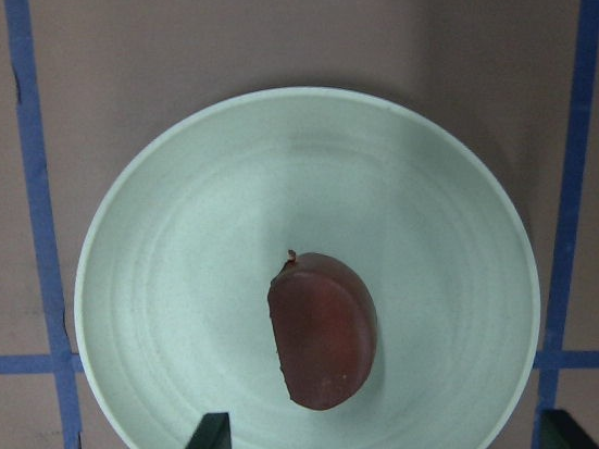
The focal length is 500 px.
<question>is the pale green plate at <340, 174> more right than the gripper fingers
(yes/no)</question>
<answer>no</answer>
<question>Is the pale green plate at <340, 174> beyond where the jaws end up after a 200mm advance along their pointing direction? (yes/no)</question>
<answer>no</answer>
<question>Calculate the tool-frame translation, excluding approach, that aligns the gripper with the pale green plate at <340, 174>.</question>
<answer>left: 13mm; up: 81mm</answer>
